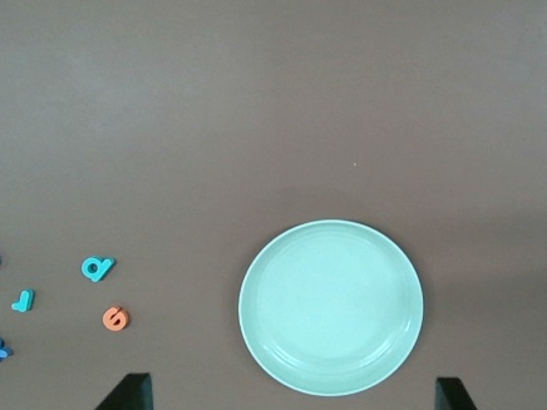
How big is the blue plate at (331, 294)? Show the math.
True size ≈ 19.9 cm
Edges: (238, 307), (422, 307)
Size in the image = 422 - 238 = 184 px
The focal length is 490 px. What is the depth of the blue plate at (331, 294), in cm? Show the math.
Depth = focal length × true size / size in the image = 490 × 19.9 / 184 = 53.0 cm
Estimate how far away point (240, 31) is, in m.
0.495
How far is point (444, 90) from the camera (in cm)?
50.7
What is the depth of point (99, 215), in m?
0.525
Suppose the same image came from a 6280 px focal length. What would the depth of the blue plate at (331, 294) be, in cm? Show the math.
Depth = focal length × true size / size in the image = 6280 × 19.9 / 184 = 679.2 cm
